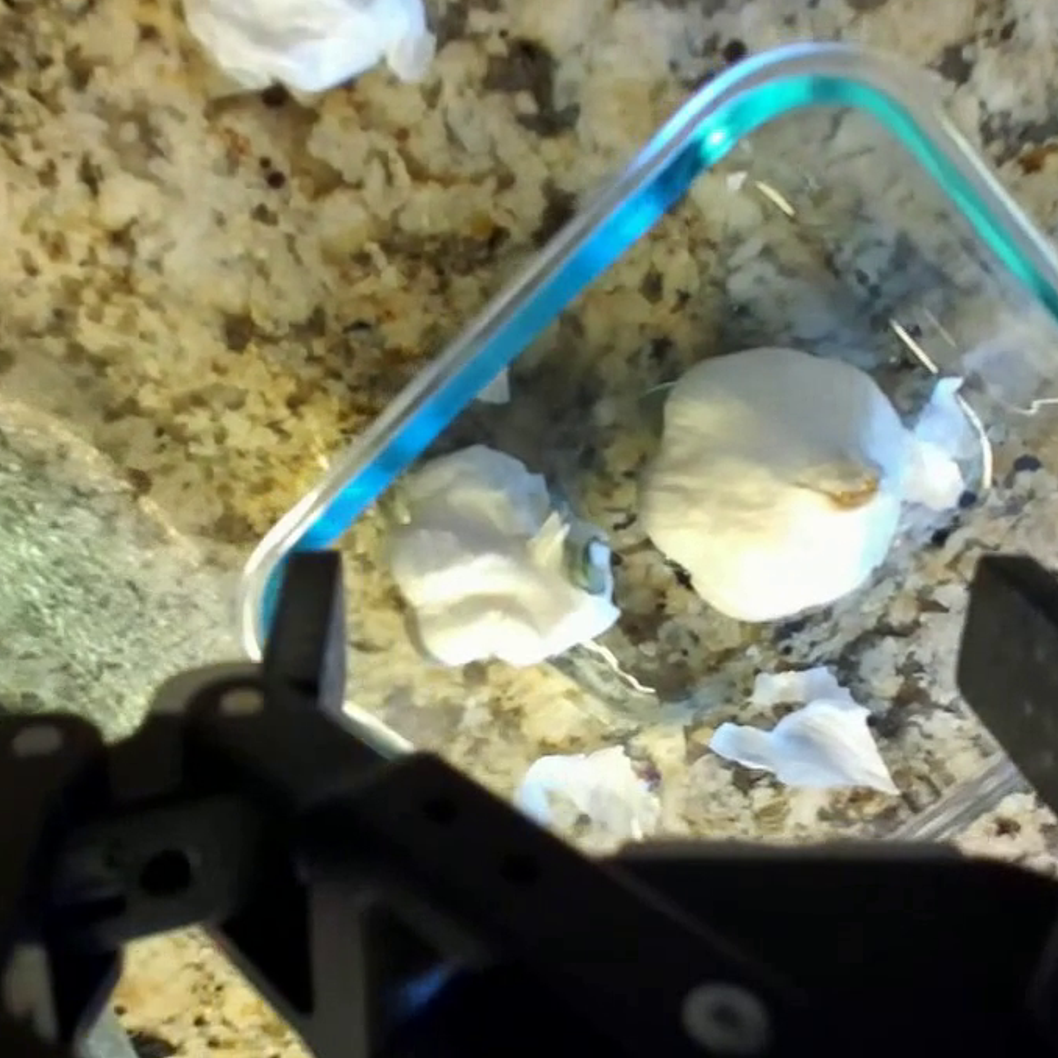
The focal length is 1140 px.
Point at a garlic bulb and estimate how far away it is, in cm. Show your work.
Location: (788, 464)
Endpoints: (688, 373), (868, 574)
Size in the image = √((868 − 688)² + (574 − 373)²) = 270 px
Actual size ≈ 5.9 cm
Distance from the camera = focal length × actual size ÷ size in the image = 1140 × 5.9 ÷ 270 = 24.9 cm
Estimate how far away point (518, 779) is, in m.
0.32
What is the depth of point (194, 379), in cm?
26.6
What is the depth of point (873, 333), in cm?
27.2
